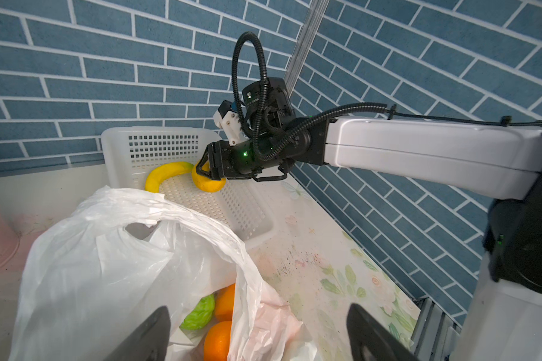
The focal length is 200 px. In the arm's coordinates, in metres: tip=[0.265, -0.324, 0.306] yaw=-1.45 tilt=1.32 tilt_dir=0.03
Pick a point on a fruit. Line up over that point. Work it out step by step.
Fruit: pixel (217, 341)
Where the gripper would land: below the image
Gap right in the image ≈ 0.033 m
Gap up in the image ≈ 0.049 m
Image right, in the arm's axes = (cos(yaw), sin(yaw)) = (cos(-1.45), sin(-1.45)) = (0.121, -0.993)
Image up, in the arm's axes = (-sin(yaw), cos(yaw)) = (0.993, 0.121)
Move = gap right * image right + gap up * image up = 0.033 * (0.121, -0.993) + 0.049 * (0.993, 0.121) = (0.053, -0.027) m
New position = tip + move = (0.265, -0.324) + (0.053, -0.027) = (0.318, -0.351) m
Distance to move = sqrt(0.053^2 + (-0.027)^2) = 0.059 m
Lined up before moving (within 0.02 m)? 0.059 >= 0.02, so no
